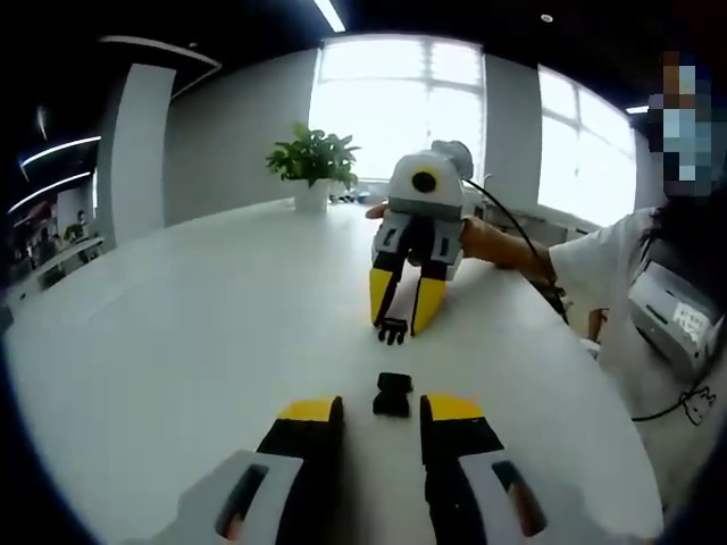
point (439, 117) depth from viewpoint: 6.1 feet
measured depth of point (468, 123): 6.0 feet
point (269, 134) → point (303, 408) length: 8.9 feet
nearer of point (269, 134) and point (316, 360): Point (316, 360)
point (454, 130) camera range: 6.2 feet
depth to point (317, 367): 0.5 feet
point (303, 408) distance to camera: 0.3 feet
